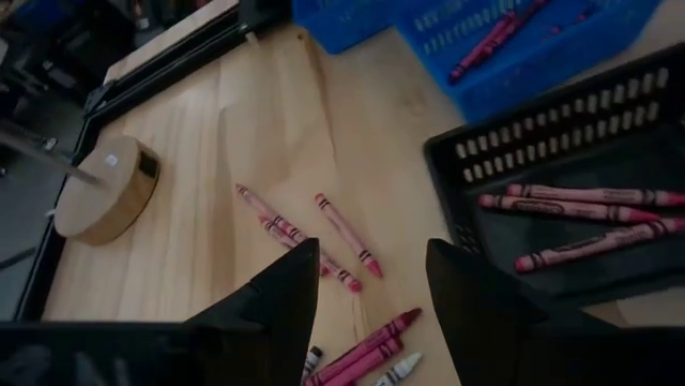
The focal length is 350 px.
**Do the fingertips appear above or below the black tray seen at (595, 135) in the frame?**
In the frame, the fingertips are below the black tray seen at (595, 135).

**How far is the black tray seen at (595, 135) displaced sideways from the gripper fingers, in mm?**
Probably 146 mm right.

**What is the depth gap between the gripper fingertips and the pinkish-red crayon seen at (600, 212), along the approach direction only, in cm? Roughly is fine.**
I'd say 9 cm.

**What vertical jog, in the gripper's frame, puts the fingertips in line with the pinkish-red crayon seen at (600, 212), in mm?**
It's 21 mm down in the gripper's frame.

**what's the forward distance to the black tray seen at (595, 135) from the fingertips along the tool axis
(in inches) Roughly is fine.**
That'd be 5 in.

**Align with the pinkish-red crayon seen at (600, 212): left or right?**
Hmm, right.

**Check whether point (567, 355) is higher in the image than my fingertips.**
No.

